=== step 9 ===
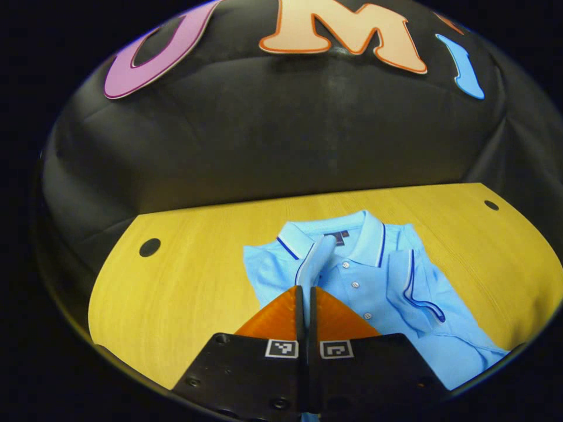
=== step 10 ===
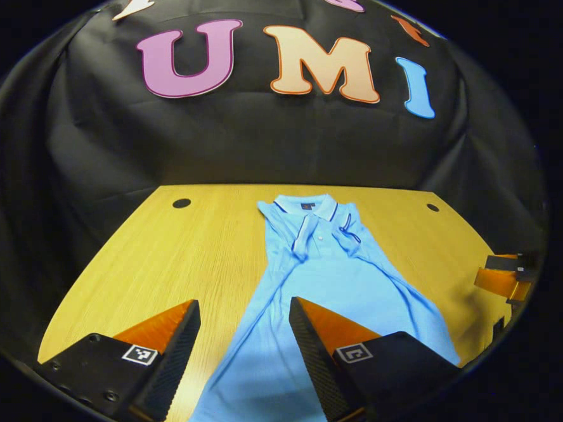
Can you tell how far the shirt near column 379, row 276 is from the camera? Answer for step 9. ~0.198 m
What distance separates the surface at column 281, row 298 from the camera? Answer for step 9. ~0.121 m
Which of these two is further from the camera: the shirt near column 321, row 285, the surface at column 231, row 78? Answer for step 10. The surface at column 231, row 78
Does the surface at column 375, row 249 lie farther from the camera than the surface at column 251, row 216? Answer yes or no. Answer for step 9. No
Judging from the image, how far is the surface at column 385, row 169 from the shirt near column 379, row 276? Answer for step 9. ~0.265 m
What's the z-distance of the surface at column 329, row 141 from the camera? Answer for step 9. ~0.304 m
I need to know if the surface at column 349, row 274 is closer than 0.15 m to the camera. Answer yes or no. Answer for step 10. No
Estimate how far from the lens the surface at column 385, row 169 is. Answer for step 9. ~0.346 m
